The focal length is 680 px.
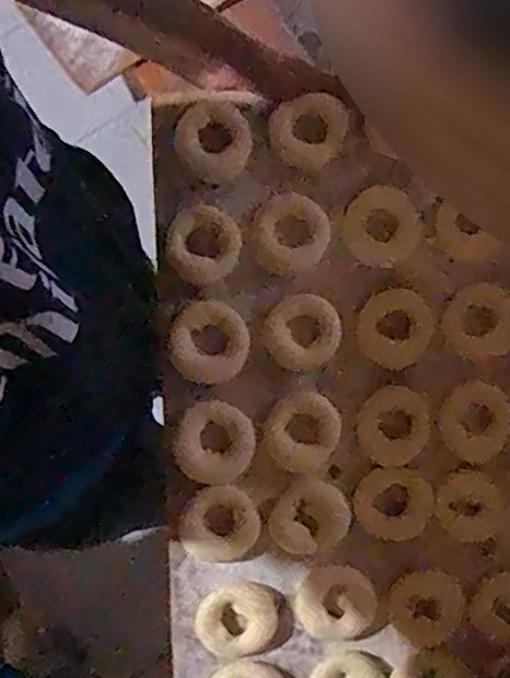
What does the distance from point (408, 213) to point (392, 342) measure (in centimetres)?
11.9

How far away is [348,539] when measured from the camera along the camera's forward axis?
593mm

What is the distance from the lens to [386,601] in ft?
1.937

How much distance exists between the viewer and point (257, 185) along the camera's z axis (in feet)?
2.073

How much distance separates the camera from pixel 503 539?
594 mm

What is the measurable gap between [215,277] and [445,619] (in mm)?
373

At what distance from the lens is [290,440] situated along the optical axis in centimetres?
60.1

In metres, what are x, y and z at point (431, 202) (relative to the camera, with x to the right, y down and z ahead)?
(0.163, -0.125, 0.621)

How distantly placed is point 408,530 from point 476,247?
0.267 meters

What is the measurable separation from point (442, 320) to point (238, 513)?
25.5 cm

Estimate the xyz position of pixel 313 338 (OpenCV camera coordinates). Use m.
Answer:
(0.053, 0.000, 0.606)

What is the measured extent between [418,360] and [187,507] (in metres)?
0.247

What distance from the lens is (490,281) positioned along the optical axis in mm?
617

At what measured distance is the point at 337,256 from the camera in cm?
62.3

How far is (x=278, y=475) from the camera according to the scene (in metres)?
0.598

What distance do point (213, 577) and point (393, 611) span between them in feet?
0.539

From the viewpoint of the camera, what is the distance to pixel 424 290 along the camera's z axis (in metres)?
0.619

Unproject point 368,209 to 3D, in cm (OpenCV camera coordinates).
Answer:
(10.4, -11.9, 62.3)
